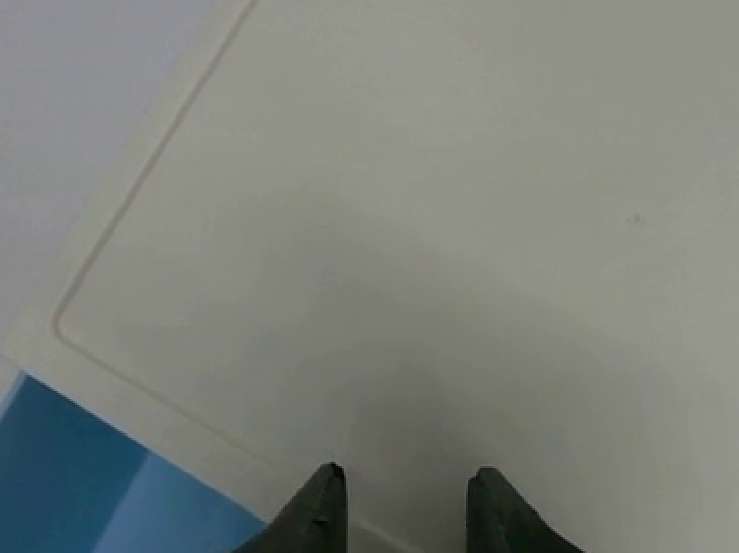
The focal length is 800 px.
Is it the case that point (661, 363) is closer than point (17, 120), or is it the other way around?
point (661, 363)

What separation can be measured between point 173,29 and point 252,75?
0.24 metres

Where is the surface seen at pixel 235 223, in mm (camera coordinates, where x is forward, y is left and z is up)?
(182, 29, 11)

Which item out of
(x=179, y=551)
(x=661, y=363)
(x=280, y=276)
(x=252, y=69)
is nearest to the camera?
(x=661, y=363)

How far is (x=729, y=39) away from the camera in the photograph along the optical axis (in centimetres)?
16.9

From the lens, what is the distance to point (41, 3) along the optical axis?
1.452ft

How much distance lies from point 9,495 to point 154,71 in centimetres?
26.4

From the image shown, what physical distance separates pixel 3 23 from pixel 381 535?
0.40 meters

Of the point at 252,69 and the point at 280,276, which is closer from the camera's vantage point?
the point at 280,276

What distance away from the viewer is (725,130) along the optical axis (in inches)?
6.40

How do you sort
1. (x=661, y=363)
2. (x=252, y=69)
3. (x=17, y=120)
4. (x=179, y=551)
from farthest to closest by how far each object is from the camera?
1. (x=17, y=120)
2. (x=179, y=551)
3. (x=252, y=69)
4. (x=661, y=363)

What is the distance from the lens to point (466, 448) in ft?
0.50

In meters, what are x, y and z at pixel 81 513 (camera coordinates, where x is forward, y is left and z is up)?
(0.218, 0.079, -0.065)

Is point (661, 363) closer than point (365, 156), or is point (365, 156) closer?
point (661, 363)

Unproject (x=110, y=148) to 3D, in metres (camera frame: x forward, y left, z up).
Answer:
(0.400, 0.124, 0.060)

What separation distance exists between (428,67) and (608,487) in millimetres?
100

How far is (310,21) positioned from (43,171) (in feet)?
0.83

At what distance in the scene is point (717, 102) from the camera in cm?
16.5

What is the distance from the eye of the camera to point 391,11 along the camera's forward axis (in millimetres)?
192

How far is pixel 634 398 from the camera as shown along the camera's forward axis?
0.485ft

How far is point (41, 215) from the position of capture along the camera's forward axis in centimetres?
39.6

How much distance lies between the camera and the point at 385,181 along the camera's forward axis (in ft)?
0.58

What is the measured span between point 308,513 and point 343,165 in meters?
0.09
